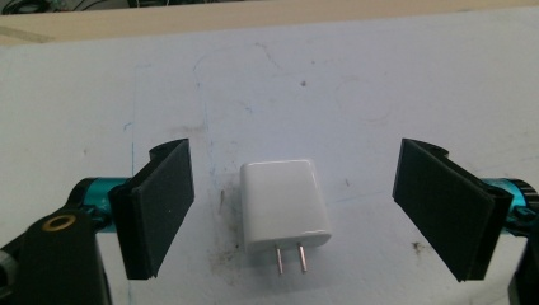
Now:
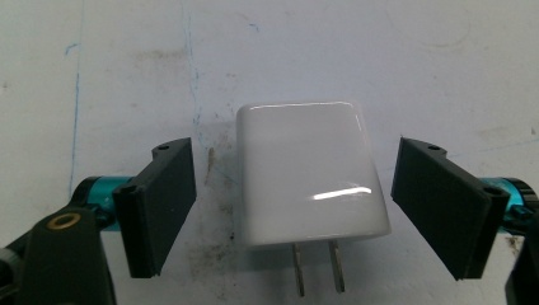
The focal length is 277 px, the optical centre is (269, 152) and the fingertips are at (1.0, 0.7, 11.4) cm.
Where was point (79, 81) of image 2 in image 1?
[134, 148]
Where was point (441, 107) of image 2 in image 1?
[372, 161]
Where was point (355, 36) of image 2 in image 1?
[316, 115]
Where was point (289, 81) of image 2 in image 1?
[272, 146]
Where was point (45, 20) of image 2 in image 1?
[109, 107]
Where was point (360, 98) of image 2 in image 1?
[318, 157]
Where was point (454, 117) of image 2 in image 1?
[380, 168]
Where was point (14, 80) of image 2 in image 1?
[91, 147]
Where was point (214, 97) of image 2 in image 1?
[223, 157]
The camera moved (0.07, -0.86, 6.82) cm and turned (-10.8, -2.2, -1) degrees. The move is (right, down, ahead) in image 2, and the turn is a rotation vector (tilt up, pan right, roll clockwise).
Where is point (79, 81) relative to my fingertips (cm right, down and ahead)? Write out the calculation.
Same point in image 1: (134, 148)
Lens distortion: small
Corrected for the turn = (134, 148) rotated by (10.8, 2.2, 1) degrees = (145, 93)
Parallax in x = 145 − 79 = 66 px
Pixels from centre = 145 − 269 = -124 px
Depth = (focal length × move right − pixels from centre × move ahead) ÷ parallax = (277 × 0.07 − (-124) × 6.82) ÷ 66 = (19.39 − (-845.68)) ÷ 66 = 865.07 ÷ 66 = 13.1 cm
Right of the camera = (x − centre x) × depth ÷ focal length = (79 − 269) × 13.1 ÷ 277 = -9.0 cm
Down from the camera = (y − centre y) × depth ÷ focal length = (81 − 152) × 13.1 ÷ 277 = -3.4 cm
From the fingertips = (right, down, depth) − fingertips = (-9.0, -3.4, 13.1) − (1.0, 0.7, 11.4) = (-10.0, -4.1, 1.7) cm
Would closing now pinch that exact spot? no
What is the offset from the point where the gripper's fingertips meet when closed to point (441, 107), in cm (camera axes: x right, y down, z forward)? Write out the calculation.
Same point in image 1: (372, 161)
Lens distortion: small
Corrected for the turn = (372, 161) rotated by (10.8, 2.2, 1) degrees = (386, 110)
Parallax in x = 386 − 441 = -55 px
Pixels from centre = 386 − 269 = 117 px
Depth = (focal length × move right − pixels from centre × move ahead) ÷ parallax = (277 × 0.07 − 117 × 6.82) ÷ (-55) = (19.39 − 797.94) ÷ (-55) = -778.55 ÷ (-55) = 14.2 cm
Right of the camera = (x − centre x) × depth ÷ focal length = (441 − 269) × 14.2 ÷ 277 = 8.8 cm
Down from the camera = (y − centre y) × depth ÷ focal length = (107 − 152) × 14.2 ÷ 277 = -2.3 cm
From the fingertips = (right, down, depth) − fingertips = (8.8, -2.3, 14.2) − (1.0, 0.7, 11.4) = (7.8, -3.0, 2.8) cm
Would closing now pinch that exact spot? no
